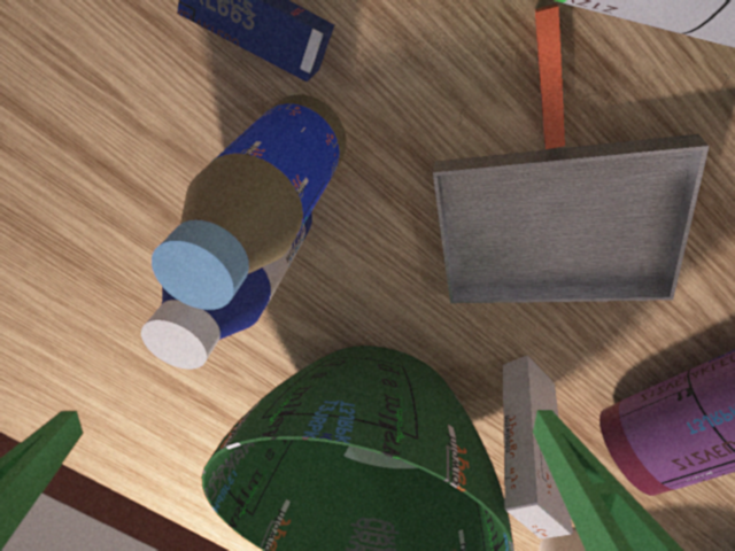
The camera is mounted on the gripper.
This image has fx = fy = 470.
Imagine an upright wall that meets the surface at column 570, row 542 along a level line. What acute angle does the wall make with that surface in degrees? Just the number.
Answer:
5
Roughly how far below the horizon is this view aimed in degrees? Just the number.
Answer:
50
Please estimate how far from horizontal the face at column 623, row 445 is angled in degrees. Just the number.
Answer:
60
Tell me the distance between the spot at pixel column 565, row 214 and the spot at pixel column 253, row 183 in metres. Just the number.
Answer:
0.166
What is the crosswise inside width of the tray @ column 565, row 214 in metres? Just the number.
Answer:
0.085
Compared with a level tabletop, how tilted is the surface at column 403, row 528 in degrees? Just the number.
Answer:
70
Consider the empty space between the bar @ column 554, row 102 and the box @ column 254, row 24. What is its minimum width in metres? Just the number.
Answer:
0.088
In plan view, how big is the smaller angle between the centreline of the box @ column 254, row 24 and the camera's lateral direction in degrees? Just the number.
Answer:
24
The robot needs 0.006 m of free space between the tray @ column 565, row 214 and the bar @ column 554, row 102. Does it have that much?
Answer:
No.
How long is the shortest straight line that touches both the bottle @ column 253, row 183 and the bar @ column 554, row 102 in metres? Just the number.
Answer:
0.098
